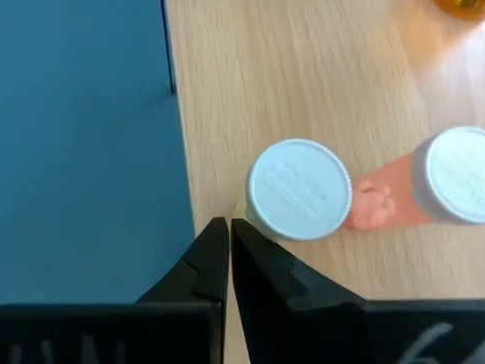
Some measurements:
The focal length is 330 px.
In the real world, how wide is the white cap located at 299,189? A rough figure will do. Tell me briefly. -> roughly 3 cm
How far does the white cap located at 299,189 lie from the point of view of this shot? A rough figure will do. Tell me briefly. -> It's 8 cm away.
